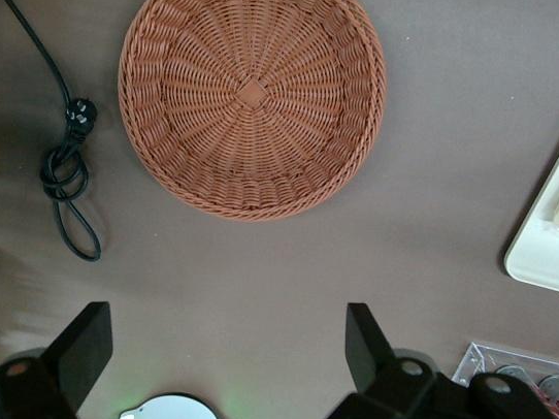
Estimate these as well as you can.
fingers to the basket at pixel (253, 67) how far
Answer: 0.356 m
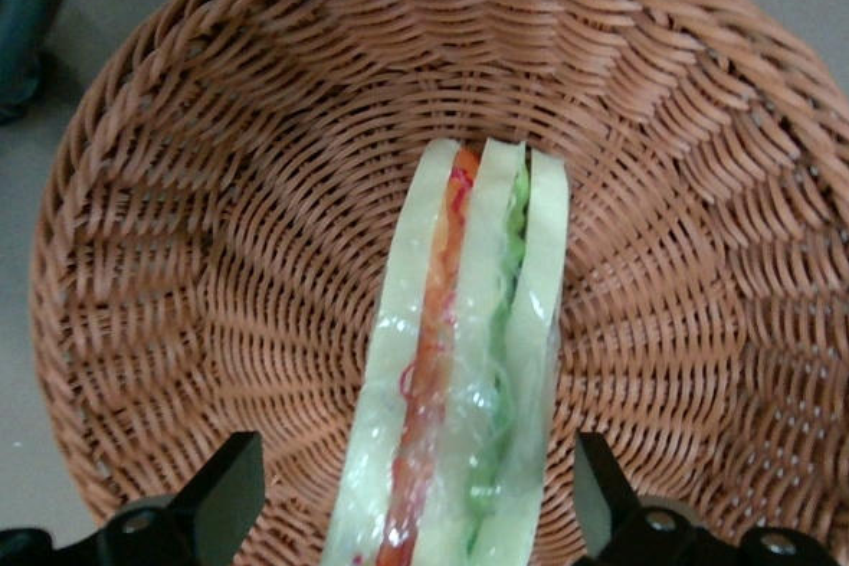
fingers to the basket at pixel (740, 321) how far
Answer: 0.121 m
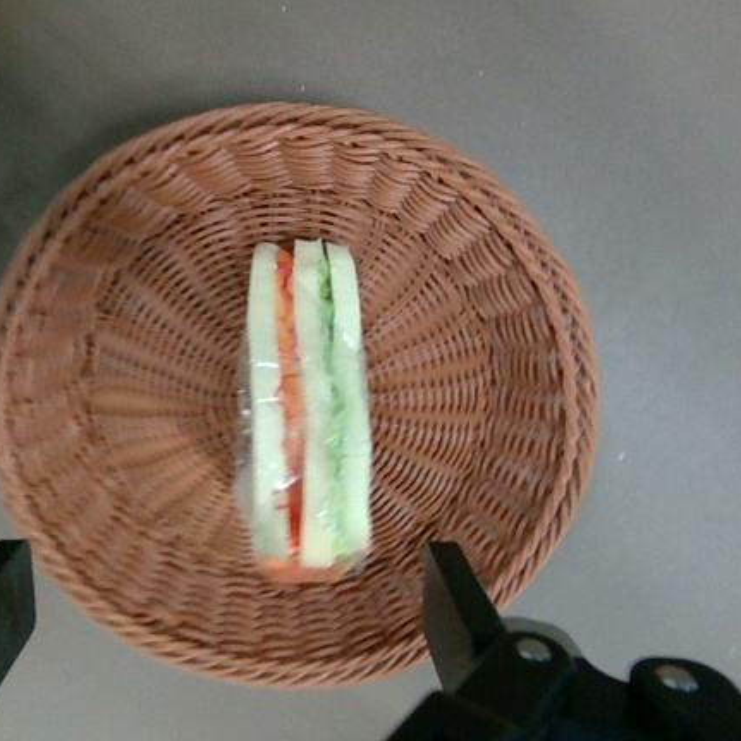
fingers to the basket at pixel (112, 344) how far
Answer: 0.211 m
